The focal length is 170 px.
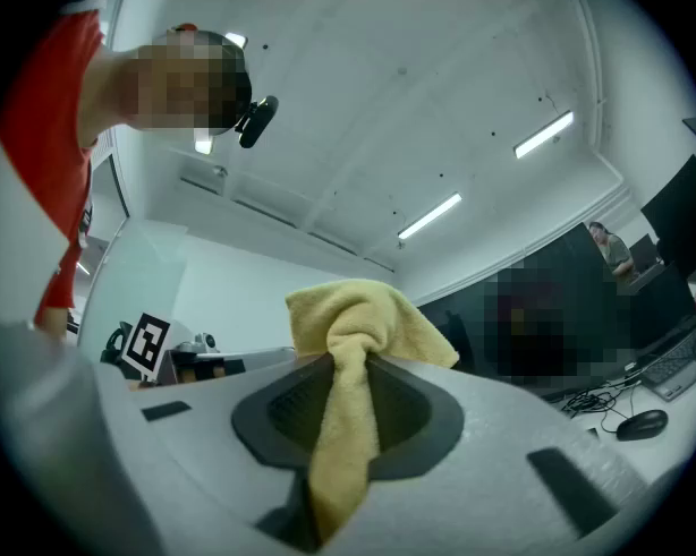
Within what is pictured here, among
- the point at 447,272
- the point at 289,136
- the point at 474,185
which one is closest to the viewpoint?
the point at 289,136

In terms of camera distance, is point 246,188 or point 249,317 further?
point 246,188

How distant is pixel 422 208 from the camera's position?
304.7 cm

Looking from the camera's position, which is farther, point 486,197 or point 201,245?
point 486,197

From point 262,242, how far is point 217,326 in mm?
1494

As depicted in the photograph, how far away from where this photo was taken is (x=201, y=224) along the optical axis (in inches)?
82.10

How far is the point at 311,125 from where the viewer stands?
5.757ft

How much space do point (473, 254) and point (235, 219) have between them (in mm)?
4612

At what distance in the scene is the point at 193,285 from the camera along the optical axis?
5.683 feet

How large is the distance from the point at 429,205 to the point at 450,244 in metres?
1.123

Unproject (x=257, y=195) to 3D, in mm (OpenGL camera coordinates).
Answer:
(-1660, 1505, -2725)

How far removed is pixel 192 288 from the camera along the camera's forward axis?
171.1 centimetres

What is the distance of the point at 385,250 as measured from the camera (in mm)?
4193

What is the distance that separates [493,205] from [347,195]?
2.940m

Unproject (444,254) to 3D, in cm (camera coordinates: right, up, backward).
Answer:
(222.9, 53.3, -359.5)

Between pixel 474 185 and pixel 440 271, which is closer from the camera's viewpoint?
pixel 474 185

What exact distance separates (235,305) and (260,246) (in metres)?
1.068

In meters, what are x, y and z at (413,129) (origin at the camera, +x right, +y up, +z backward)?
(0.889, 2.008, -1.769)

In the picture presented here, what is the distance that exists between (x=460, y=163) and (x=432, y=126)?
0.848m

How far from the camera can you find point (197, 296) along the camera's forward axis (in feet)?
5.657

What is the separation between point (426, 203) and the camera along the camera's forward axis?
9.603 ft

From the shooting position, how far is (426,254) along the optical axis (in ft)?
12.996

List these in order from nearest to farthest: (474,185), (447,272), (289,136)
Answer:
(289,136)
(474,185)
(447,272)
